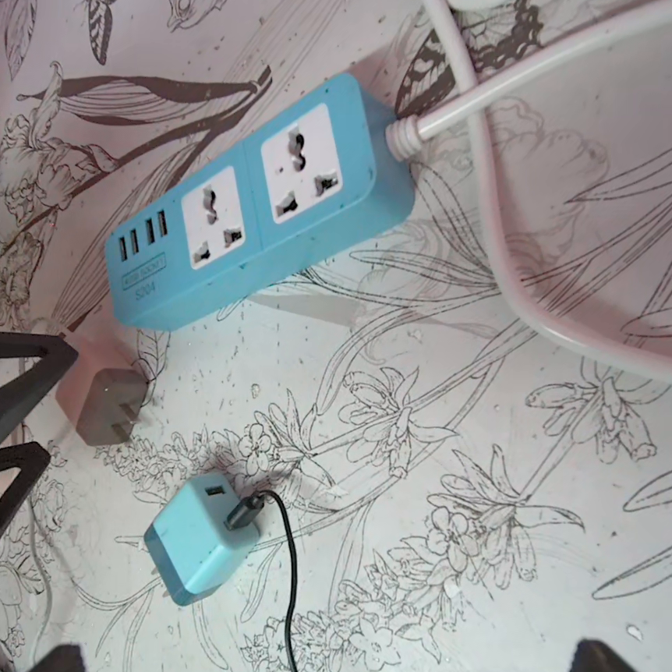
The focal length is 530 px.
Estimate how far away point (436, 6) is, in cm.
19.9
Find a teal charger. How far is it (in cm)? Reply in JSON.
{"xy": [195, 549], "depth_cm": 24.2}
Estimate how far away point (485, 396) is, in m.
0.196
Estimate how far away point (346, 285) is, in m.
0.231
